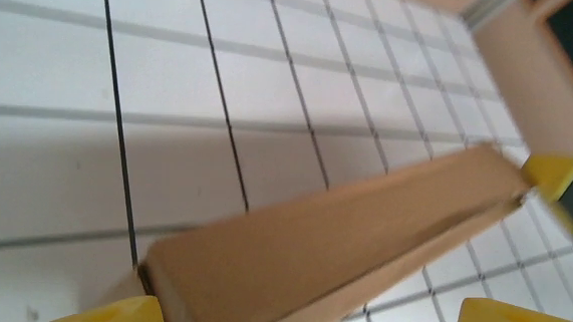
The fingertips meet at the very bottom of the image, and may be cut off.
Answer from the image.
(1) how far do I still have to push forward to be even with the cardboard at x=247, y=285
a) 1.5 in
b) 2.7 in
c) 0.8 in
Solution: a
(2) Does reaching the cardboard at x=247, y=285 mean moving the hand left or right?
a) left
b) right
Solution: a
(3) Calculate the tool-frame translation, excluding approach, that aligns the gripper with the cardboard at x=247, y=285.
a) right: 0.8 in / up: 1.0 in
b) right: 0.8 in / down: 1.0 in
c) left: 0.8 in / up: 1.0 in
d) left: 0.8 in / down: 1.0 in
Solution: d
